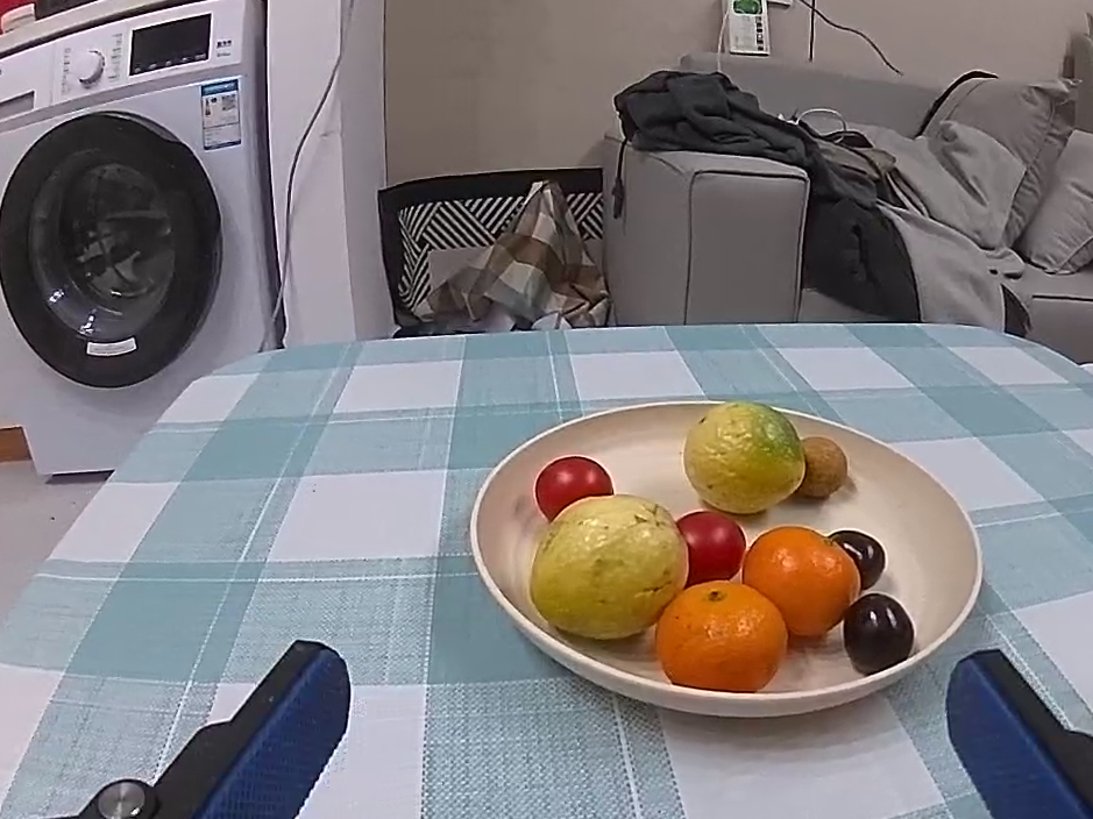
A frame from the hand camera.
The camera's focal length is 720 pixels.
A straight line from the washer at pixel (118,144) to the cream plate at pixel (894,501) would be 124.2 cm long.
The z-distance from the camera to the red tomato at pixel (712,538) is 25.5 cm.
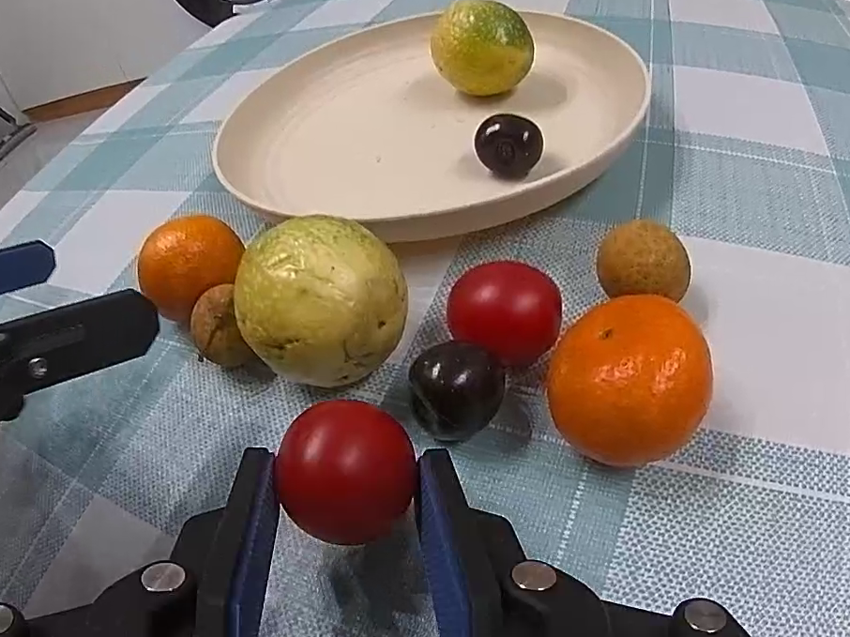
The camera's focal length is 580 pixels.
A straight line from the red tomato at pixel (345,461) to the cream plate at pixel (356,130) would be 20.4 cm long.
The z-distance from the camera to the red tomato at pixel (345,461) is 10.5 cm.
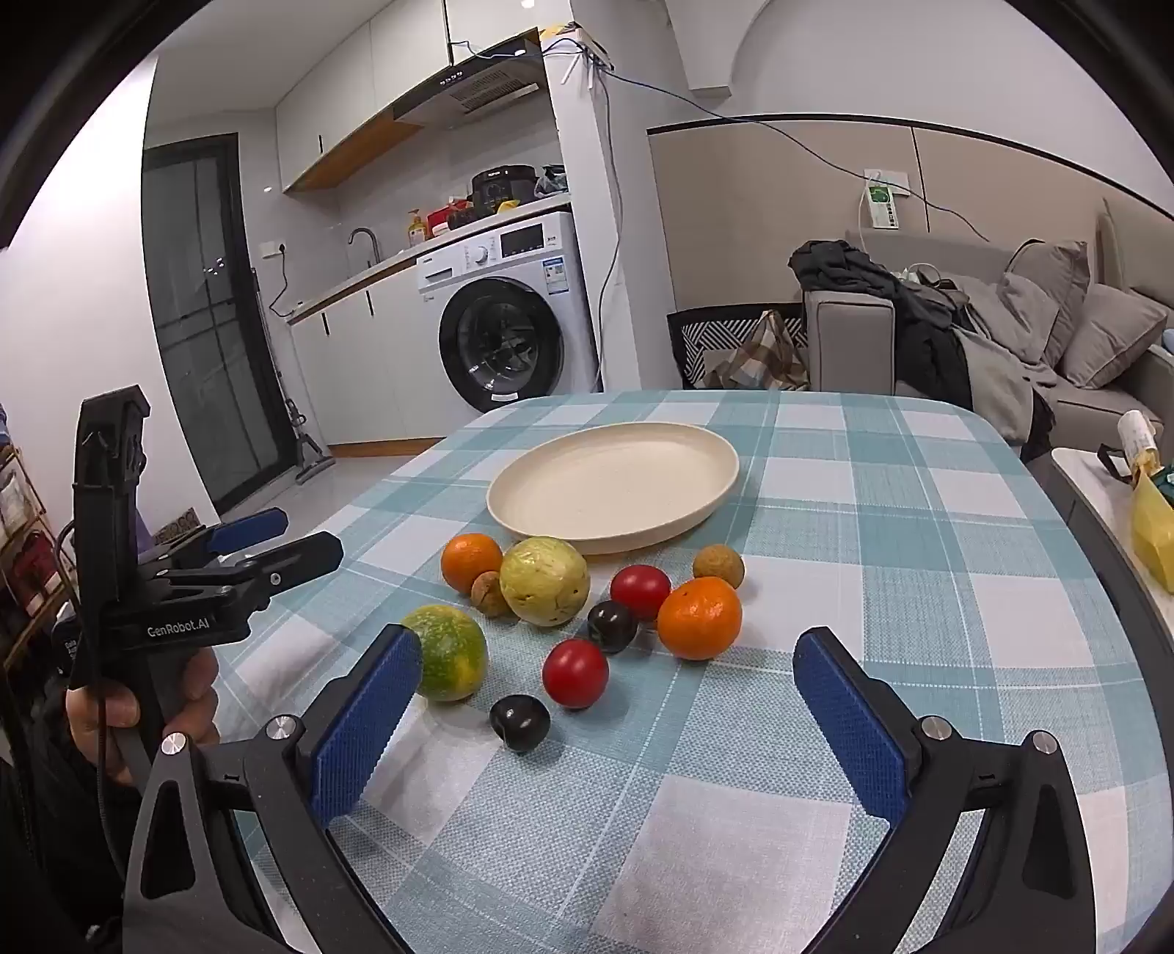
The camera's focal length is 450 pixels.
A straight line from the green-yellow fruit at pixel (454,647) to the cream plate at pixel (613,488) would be 21.2 cm long.
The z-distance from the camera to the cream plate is 36.7 cm.
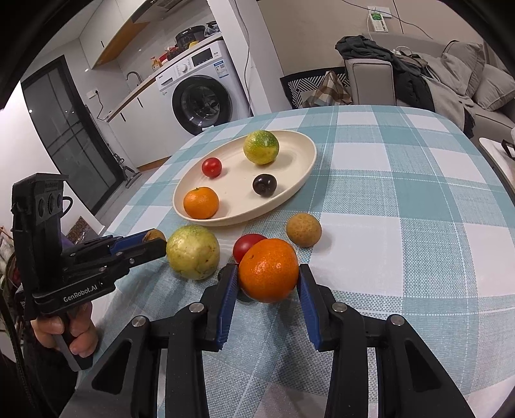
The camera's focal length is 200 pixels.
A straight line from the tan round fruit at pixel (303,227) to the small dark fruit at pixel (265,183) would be 7.9 cm long.
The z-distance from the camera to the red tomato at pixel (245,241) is 15.1 cm.
